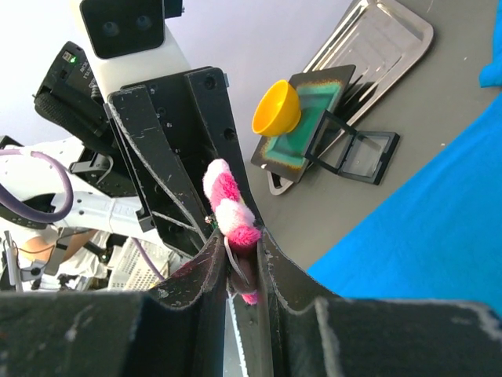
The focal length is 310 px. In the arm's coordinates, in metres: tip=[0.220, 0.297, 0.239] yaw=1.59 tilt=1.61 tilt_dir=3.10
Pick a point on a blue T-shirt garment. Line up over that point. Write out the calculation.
Blue T-shirt garment: at (429, 243)
Going straight down, the gripper lands at: (471, 329)
Error right in the picture ≈ 0.001 m
Error up in the picture ≈ 0.080 m
Picture right, in the arm's axes = (cos(yaw), sin(yaw)) = (cos(1.59), sin(1.59)) = (-0.019, 1.000)
Picture up, in the arm's axes = (-sin(yaw), cos(yaw)) = (-1.000, -0.019)
Move = error right * picture right + error up * picture up = 0.001 * (-0.019, 1.000) + 0.080 * (-1.000, -0.019) = (-0.080, -0.001) m
New position = tip + move = (0.220, 0.297) + (-0.080, -0.001) = (0.140, 0.296) m
Length of the move = sqrt((-0.080)^2 + (-0.001)^2) = 0.080 m
Already lined up (within 0.02 m)? 0.080 >= 0.02, so no
